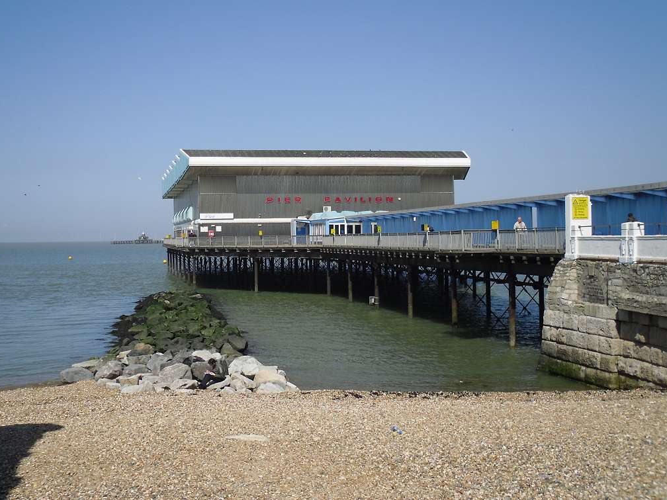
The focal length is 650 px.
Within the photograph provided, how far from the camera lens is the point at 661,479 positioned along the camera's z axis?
8.42 meters

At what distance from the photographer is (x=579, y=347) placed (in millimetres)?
16256

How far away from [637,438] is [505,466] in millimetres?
2442

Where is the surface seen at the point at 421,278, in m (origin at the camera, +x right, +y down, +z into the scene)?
(7.49, 2.40, 55.82)

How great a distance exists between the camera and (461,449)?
10.0 meters

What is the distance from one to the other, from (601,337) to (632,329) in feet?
2.87

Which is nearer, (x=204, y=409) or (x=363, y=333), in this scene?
(x=204, y=409)

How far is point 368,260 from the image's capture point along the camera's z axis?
126 ft

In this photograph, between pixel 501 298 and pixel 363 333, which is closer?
pixel 363 333

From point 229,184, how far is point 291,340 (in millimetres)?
35380

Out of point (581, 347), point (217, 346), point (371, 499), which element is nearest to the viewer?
point (371, 499)

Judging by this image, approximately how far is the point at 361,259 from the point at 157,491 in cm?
3165

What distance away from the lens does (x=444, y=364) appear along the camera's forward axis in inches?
807

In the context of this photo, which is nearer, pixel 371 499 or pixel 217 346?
pixel 371 499

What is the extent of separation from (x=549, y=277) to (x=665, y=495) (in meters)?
14.2

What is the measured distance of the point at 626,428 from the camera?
10661 millimetres

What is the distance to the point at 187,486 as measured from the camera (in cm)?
892

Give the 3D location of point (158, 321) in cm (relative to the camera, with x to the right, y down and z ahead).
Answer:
(-811, 333, 3024)

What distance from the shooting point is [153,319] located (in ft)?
101

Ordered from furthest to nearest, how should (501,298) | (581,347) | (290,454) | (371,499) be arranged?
(501,298)
(581,347)
(290,454)
(371,499)

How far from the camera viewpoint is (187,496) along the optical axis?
8592mm

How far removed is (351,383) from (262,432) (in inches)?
283

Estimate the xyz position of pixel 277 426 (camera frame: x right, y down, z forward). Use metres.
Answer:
(-1.02, 3.21, 11.89)
